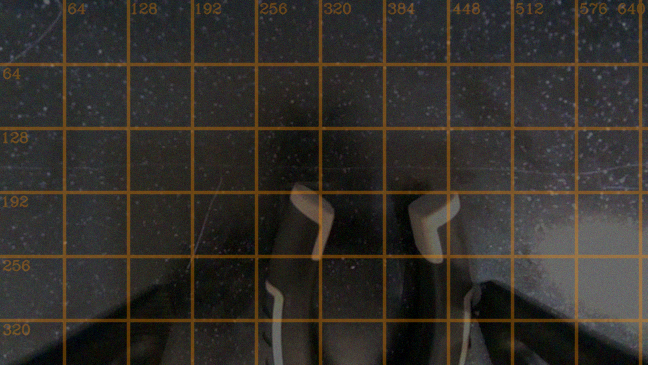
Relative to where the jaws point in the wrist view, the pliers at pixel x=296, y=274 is 1.9 cm up.
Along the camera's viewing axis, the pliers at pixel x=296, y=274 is 8.1 cm out.
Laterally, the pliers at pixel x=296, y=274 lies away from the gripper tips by 0.5 cm left.
